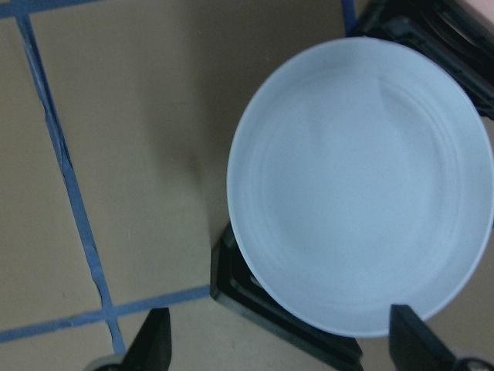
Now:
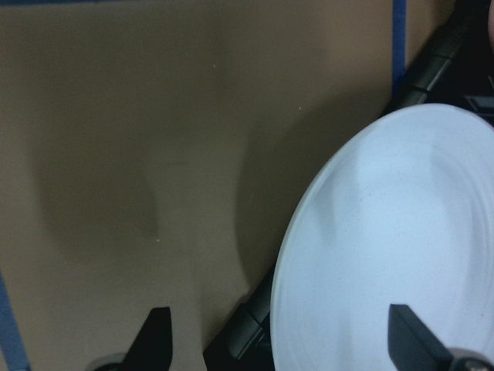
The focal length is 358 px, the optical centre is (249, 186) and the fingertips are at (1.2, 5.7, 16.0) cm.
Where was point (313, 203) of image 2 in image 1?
[259, 122]
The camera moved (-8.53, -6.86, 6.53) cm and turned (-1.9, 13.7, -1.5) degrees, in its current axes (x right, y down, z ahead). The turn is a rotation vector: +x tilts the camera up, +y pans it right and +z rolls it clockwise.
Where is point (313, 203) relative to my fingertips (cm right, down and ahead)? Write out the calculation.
Match in image 1: (259, 122)
Lens distortion: small
With the camera's turn undone = (259, 122) rotated by (1.9, -13.7, 1.5) degrees = (174, 107)
Shift in x = 174 − 313 = -139 px
Pixels from centre = 174 − 249 = -75 px
Depth = (focal length × move right − pixels from centre × move ahead) ÷ shift = (358 × (-8.53) − (-75) × 6.53) ÷ (-139) = (-3053.74 − (-489.75)) ÷ (-139) = -2563.99 ÷ (-139) = 18.4 cm
Right of the camera = (x − centre x) × depth ÷ focal length = (313 − 249) × 18.4 ÷ 358 = 3.3 cm
Down from the camera = (y − centre y) × depth ÷ focal length = (203 − 186) × 18.4 ÷ 358 = 0.9 cm
From the fingertips = (right, down, depth) − fingertips = (3.3, 0.9, 18.4) − (1.2, 5.7, 16.0) = (2.1, -4.8, 2.4) cm
Between the fingers? no
